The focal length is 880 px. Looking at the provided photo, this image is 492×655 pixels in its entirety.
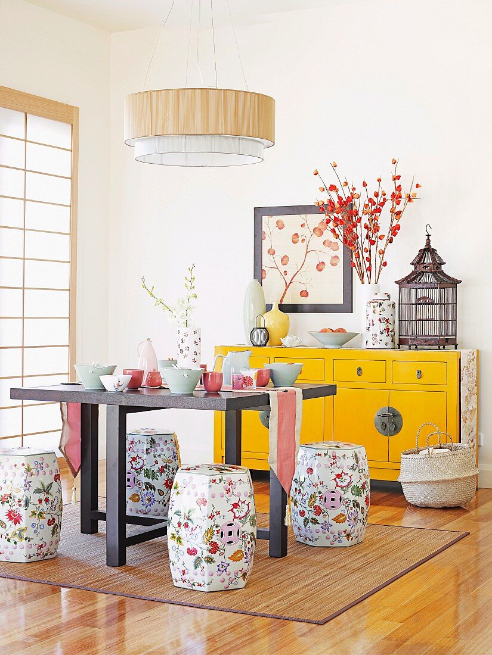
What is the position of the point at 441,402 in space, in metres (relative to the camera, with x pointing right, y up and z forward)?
(1.13, -0.43, 5.05)

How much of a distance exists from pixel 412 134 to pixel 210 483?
3.22m

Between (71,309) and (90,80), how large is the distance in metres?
1.69

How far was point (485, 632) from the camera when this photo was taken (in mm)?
2818

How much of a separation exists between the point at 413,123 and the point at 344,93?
20.8 inches

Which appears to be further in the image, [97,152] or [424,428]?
[97,152]

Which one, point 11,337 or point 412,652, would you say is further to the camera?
point 11,337

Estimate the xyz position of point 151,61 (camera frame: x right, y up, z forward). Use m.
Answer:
(-0.69, 1.96, 6.44)

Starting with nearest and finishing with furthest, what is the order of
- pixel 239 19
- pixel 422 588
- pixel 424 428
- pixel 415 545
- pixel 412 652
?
pixel 412 652, pixel 422 588, pixel 415 545, pixel 424 428, pixel 239 19

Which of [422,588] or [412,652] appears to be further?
[422,588]

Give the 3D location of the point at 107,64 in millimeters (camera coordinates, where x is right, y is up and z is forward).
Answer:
(-1035, 1975, 6555)

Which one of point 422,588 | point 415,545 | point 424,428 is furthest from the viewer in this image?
point 424,428

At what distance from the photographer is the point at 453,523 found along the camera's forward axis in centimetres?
445

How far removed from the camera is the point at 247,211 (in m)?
6.12

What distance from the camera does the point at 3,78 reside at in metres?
5.58

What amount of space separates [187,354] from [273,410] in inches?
28.0

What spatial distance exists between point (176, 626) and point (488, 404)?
123 inches

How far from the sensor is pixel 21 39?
5.73 metres

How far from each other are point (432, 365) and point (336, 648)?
264cm

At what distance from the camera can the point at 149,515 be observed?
4.20 m

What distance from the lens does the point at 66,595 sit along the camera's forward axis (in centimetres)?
320

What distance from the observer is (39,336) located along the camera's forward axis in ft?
19.5

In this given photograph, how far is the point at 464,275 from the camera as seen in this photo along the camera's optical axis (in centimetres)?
542
